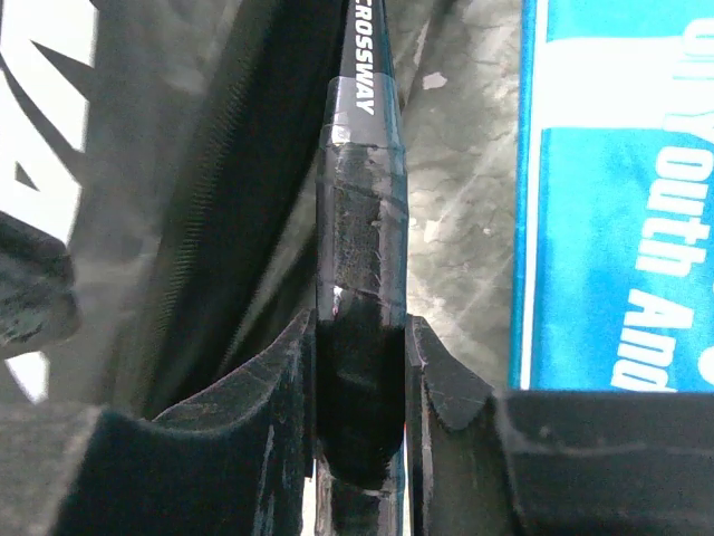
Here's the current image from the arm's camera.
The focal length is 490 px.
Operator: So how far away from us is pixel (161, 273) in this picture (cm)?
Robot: Roughly 16.0cm.
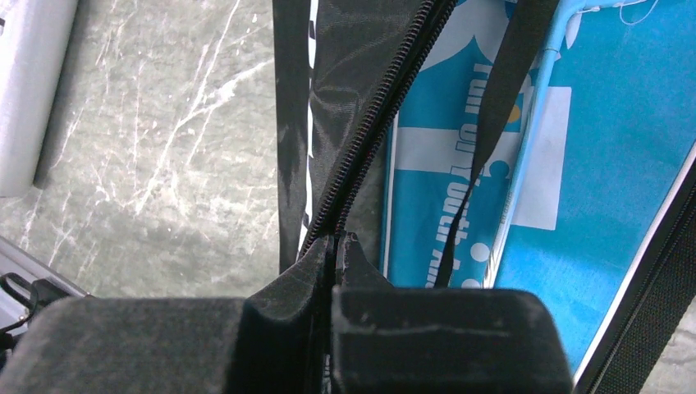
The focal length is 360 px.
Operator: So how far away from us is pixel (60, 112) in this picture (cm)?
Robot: Roughly 39.5cm.
